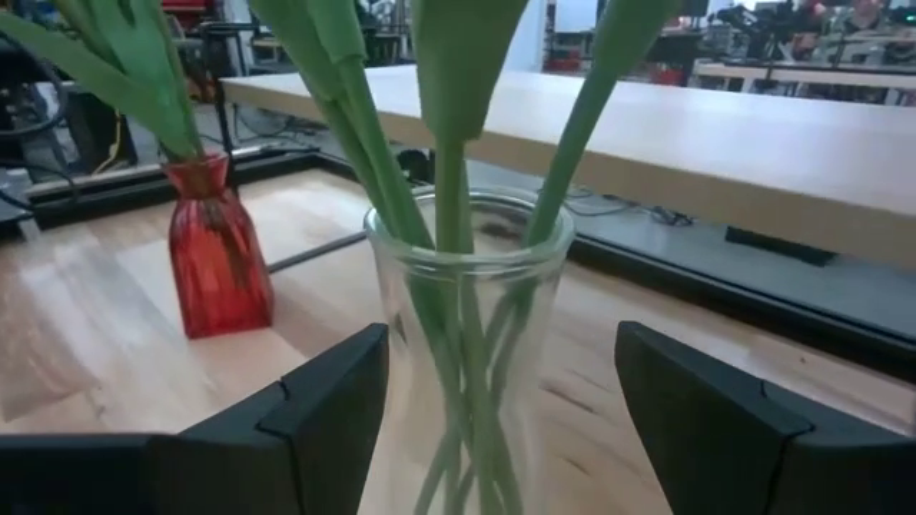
Query: If the hand keeps moving straight where it points, how far until the fingertips are level with the red vase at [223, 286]? Roughly is fine. Write numbers in words.
Result: seventeen centimetres
Query: Left or right: which way must the jaws travel to line up with the red vase?
Result: left
